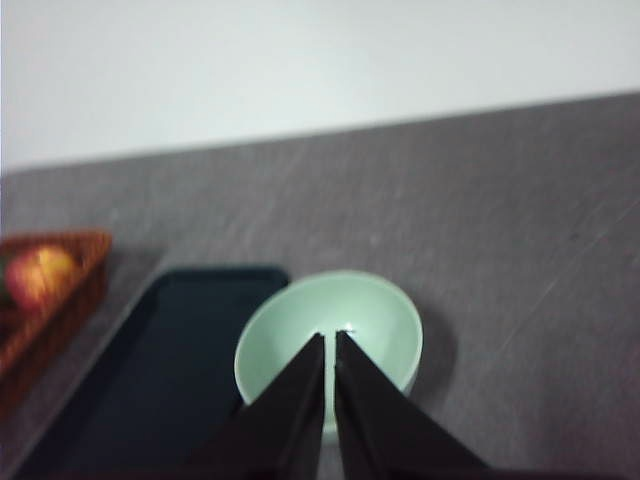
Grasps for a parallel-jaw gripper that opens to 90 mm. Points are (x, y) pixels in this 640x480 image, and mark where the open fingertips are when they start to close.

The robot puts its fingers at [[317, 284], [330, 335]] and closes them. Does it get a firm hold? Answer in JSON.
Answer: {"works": true}

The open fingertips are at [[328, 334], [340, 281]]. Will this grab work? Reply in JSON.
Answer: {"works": true}

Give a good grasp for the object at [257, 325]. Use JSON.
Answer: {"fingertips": [[363, 338], [436, 312]]}

